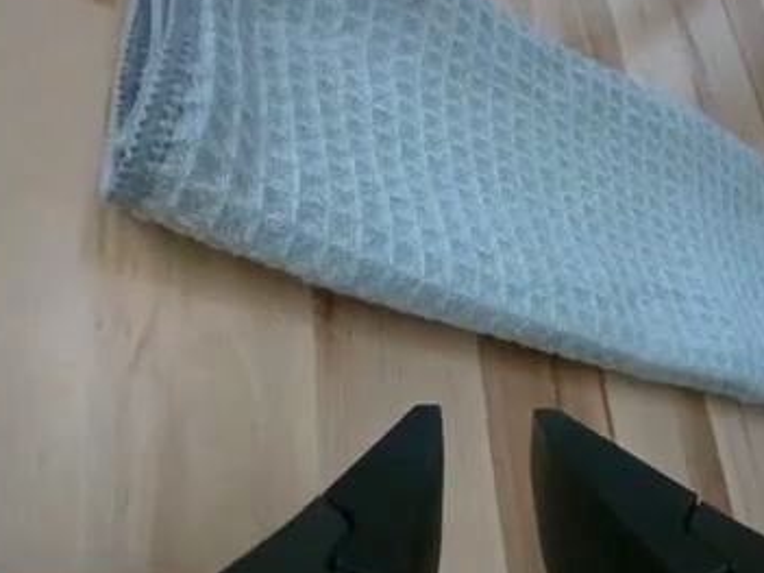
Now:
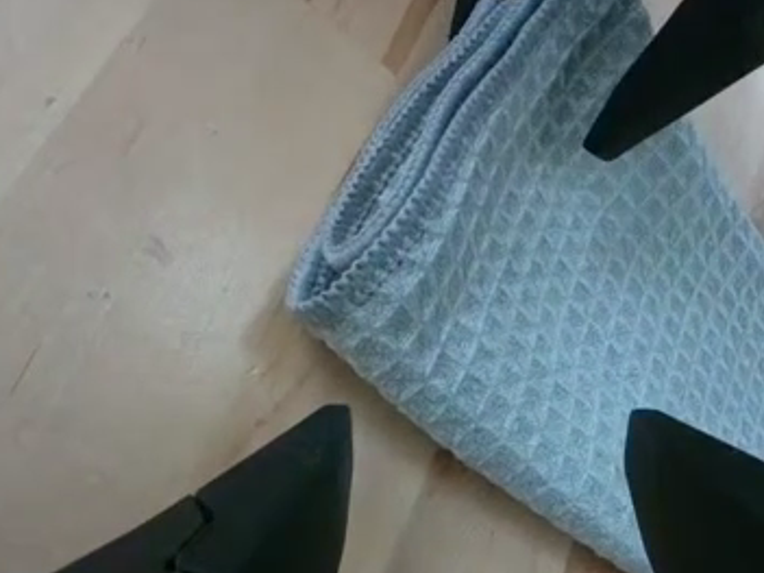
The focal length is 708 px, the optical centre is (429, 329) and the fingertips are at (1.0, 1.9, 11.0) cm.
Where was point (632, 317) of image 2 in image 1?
[439, 126]
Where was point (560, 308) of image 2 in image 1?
[367, 136]
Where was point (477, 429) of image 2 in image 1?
[331, 249]
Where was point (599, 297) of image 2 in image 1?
[400, 117]
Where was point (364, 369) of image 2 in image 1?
[199, 225]
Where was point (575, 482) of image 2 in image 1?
[444, 272]
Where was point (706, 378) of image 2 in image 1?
[530, 159]
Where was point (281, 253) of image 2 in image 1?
[85, 180]
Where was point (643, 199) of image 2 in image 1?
[396, 21]
